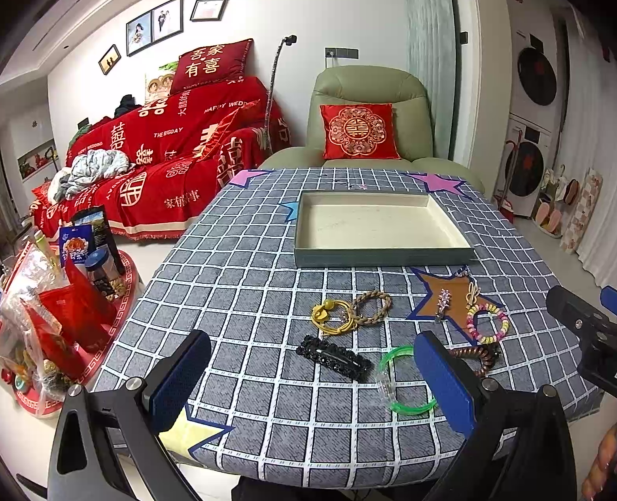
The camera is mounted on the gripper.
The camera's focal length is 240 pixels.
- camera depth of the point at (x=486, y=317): 258 mm
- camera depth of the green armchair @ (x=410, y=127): 1222 mm
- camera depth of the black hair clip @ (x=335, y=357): 236 mm
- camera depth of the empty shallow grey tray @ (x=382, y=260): 345 mm
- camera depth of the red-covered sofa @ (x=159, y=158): 1590 mm
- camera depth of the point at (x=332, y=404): 199 mm
